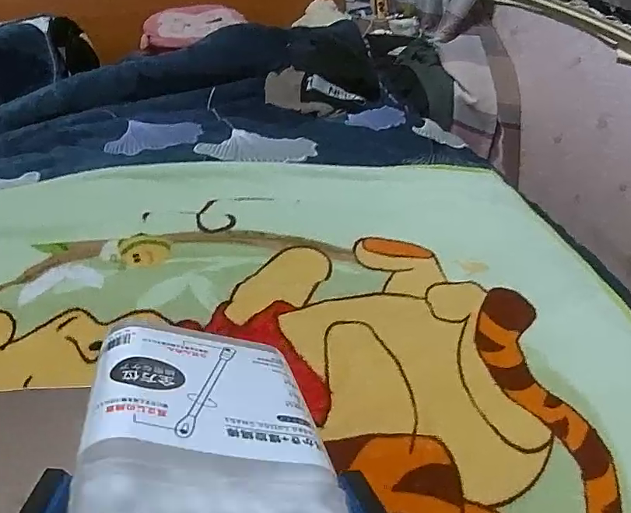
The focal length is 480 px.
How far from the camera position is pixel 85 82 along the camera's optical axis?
1.048m

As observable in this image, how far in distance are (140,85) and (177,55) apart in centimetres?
13.7

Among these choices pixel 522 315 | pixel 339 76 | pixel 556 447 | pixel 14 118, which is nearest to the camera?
pixel 556 447

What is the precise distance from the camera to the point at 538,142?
4.510 ft

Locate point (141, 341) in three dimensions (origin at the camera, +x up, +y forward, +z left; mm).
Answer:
(-22, 119, 46)

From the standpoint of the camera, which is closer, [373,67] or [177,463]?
[177,463]

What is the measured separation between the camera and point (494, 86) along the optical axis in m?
1.359

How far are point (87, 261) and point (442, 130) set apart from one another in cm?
96.3

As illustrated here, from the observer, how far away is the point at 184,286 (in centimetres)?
56.1

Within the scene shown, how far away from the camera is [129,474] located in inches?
3.01

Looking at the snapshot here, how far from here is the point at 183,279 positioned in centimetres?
57.0

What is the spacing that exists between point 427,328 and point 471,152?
699 millimetres

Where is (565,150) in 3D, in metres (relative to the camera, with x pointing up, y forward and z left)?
(0.343, 1.285, -0.764)

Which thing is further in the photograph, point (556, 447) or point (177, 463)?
point (556, 447)

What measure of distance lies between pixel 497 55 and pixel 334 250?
1.114m

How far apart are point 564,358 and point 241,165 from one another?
61.0cm

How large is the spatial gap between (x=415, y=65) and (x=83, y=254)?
1.194m

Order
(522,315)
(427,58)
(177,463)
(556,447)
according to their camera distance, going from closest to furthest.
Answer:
(177,463)
(556,447)
(522,315)
(427,58)

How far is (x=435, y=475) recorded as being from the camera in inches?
16.24

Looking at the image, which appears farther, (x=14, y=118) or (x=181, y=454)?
(x=14, y=118)

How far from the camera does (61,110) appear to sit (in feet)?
3.386

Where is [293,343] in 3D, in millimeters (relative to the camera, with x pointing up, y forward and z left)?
(-96, 522, 24)

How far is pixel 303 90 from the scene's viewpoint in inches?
48.85
